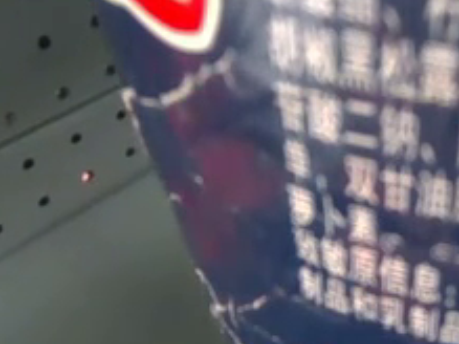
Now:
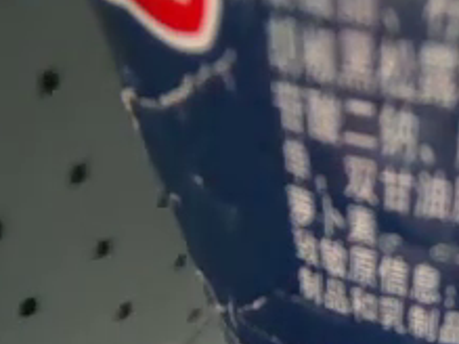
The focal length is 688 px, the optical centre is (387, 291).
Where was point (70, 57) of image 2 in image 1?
out of view
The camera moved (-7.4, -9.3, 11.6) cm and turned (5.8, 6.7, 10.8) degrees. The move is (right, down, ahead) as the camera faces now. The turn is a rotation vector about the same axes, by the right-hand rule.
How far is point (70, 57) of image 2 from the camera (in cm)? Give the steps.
Match in image 1: out of view, so can't triangulate
Depth by eye ≈ 14.8 cm
